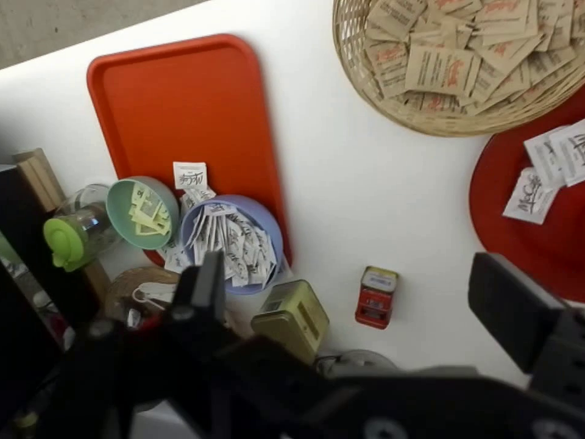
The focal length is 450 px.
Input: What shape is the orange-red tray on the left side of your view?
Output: It is a rectangle with rounded corners.
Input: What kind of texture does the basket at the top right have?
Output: A woven texture
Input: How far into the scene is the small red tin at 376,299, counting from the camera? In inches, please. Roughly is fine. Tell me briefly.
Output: The depth of the small red tin at 376,299 is 23 in.
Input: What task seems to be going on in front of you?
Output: Small packets seem to be getting sorted or moved between containers on a table.
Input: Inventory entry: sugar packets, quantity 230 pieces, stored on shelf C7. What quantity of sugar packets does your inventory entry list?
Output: 230 pieces
